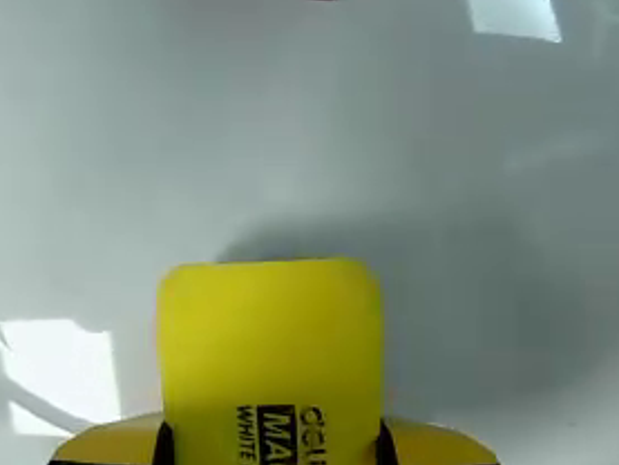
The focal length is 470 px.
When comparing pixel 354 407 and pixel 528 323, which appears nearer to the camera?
pixel 354 407

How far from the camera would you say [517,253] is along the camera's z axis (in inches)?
5.95

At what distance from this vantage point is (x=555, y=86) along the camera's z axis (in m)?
0.159

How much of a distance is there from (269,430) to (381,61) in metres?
0.120

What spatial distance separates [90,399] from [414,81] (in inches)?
5.89

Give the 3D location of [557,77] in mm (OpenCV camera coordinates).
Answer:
(98, -59, 159)

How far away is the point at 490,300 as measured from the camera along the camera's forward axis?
149 millimetres

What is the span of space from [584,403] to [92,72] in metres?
0.215

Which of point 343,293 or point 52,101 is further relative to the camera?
point 52,101

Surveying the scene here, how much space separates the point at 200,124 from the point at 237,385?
0.086 metres

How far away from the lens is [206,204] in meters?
0.141

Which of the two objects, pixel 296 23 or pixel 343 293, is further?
pixel 296 23

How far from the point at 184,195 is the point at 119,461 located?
85mm

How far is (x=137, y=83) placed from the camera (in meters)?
0.142

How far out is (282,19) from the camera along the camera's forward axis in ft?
0.487

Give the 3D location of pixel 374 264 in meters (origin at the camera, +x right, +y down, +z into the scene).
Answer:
(0.020, 0.010, 0.145)

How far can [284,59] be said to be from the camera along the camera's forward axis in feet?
0.484

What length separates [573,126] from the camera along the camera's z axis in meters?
0.158

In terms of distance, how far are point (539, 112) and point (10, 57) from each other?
7.71 inches

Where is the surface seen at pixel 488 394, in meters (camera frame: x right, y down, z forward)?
(0.062, 0.055, 0.146)

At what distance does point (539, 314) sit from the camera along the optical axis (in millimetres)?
151
